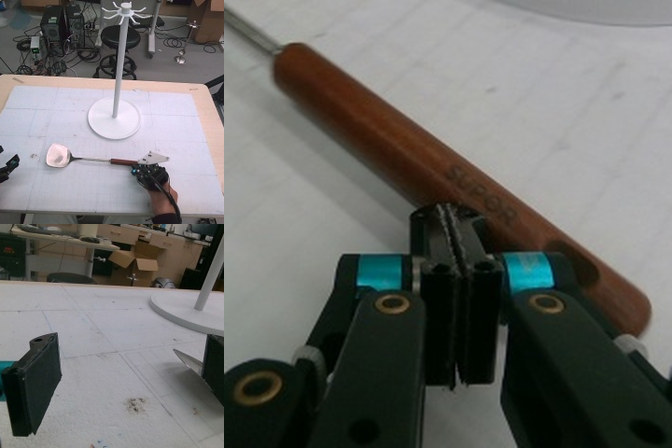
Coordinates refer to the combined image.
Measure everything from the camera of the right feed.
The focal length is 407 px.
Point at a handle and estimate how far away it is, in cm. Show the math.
Position in the image: (398, 141)
Edges: (274, 61), (644, 331)
Apparent size = √((644 - 274)² + (331 - 61)²) = 458 px
Actual size ≈ 12.9 cm
Depth = focal length · actual size / apparent size = 407 · 12.9 / 458 = 11.5 cm
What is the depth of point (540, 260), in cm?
8.2
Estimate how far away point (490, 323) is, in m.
0.077
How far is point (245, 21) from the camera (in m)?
0.160
